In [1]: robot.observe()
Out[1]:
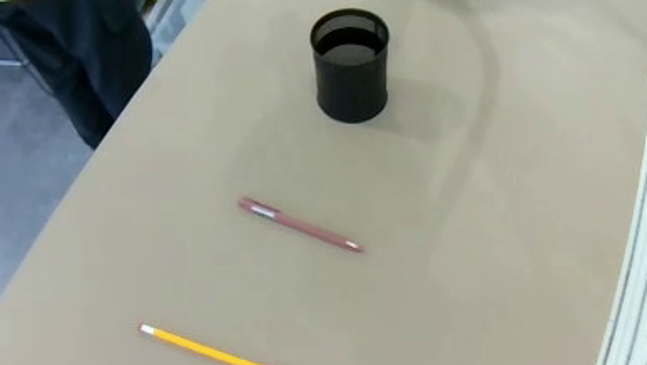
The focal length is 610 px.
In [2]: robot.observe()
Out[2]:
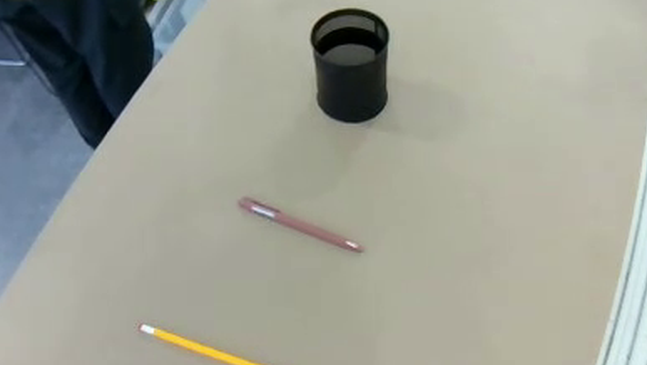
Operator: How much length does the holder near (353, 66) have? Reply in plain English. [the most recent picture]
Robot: My estimate is 12.7 cm.
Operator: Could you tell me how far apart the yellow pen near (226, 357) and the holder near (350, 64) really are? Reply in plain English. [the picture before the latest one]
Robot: Roughly 31.5 cm.
